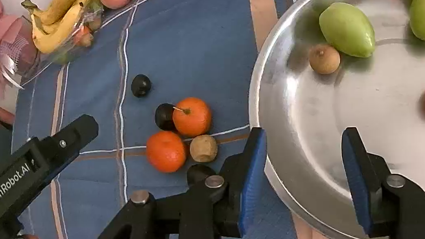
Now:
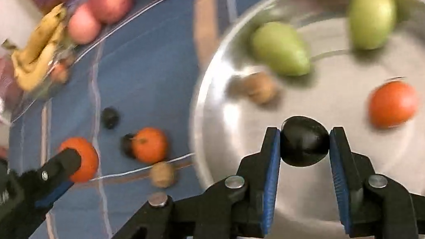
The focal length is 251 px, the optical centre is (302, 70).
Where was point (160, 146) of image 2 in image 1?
[206, 118]
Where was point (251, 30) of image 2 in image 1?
[318, 8]
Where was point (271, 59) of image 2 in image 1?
[337, 38]
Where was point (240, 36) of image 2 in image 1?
[308, 13]
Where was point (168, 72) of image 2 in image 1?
[216, 43]
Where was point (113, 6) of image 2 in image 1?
out of view
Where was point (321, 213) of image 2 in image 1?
hidden
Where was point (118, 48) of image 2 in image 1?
[155, 15]
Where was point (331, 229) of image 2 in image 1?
hidden
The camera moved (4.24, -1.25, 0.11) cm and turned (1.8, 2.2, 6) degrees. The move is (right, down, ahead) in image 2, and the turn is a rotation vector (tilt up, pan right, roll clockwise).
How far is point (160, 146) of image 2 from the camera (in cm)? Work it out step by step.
Match in image 1: (206, 118)
Lens distortion: too large to triangulate
Depth by eye ~ 19.2 cm
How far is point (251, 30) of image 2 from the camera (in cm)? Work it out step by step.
Match in image 1: (318, 8)
Lens distortion: small
Without the rotation = (318, 8) rotated by (-1.8, -2.2, -6) degrees = (302, 16)
Disparity in x = 302 - 251 = 51 px
Pixels from centre = 302 - 302 = 0 px
Depth = (focal length * move right - pixels from centre * move ahead) / disparity = (251 * 4.24 - 0 * 0.11) / 51 = (1064.24 - 0) / 51 = 1064.24 / 51 = 20.9 cm
